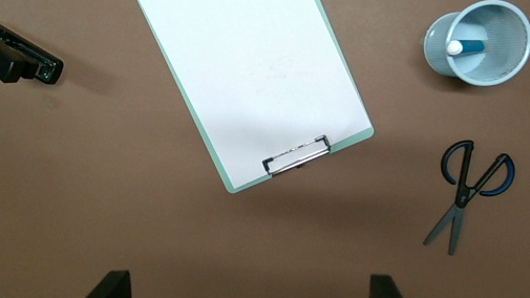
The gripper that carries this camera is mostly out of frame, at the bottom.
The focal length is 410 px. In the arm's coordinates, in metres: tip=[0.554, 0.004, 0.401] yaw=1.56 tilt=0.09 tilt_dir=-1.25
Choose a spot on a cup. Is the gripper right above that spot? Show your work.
Cup: pixel (504, 56)
Where the gripper would land: (294, 137)
Gap right in the image ≈ 0.249 m
Gap up in the image ≈ 0.104 m
Image right, in the arm's axes = (cos(yaw), sin(yaw)) = (cos(1.56), sin(1.56)) = (0.011, 1.000)
Image up, in the arm's axes = (-sin(yaw), cos(yaw)) = (-1.000, 0.011)
Move = gap right · image right + gap up · image up = 0.249 · (0.011, 1.000) + 0.104 · (-1.000, 0.011) = (-0.101, 0.250) m
Target = tip + move = (0.554, 0.004) + (-0.101, 0.250) = (0.453, 0.254) m
Length of the move = √((-0.101)² + 0.250²) = 0.270 m
Lined up (within 0.02 m)? 0.270 ≥ 0.02, so no
